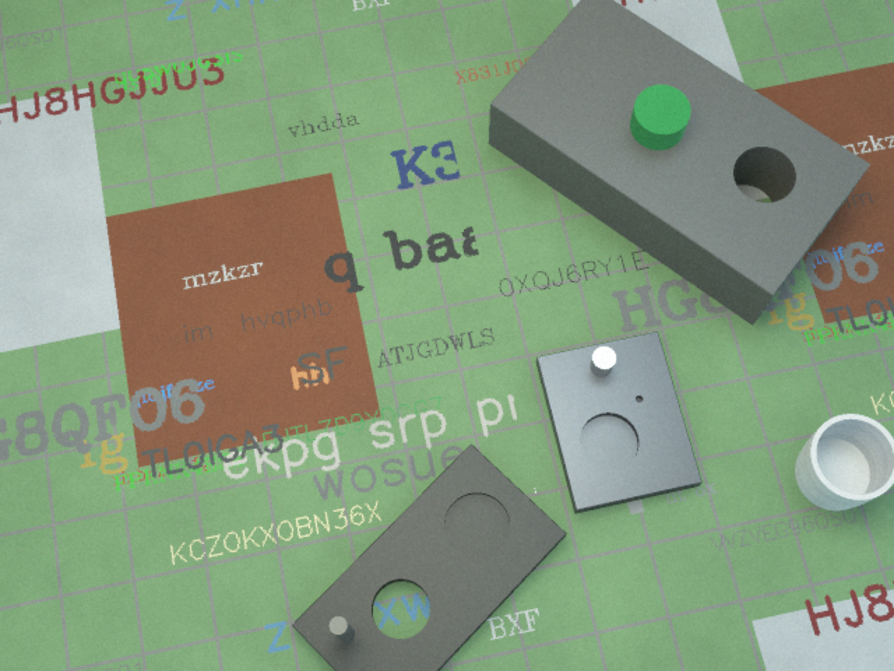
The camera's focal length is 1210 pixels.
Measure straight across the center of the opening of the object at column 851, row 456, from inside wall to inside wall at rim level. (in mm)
40 mm
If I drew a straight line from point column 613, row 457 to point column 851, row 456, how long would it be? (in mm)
128 mm
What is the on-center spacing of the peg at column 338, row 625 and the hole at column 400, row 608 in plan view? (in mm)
31 mm
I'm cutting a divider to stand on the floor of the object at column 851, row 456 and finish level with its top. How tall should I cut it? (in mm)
34 mm
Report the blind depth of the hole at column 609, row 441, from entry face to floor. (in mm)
6 mm
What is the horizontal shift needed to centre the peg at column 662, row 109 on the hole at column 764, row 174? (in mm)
65 mm
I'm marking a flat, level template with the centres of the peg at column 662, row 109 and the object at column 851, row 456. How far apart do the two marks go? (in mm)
208 mm
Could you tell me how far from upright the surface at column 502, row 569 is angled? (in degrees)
90°
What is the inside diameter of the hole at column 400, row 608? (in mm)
31 mm
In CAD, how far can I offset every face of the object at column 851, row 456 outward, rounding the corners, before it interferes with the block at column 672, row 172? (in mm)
70 mm
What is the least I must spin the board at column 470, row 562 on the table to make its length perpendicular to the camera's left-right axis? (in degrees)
46°
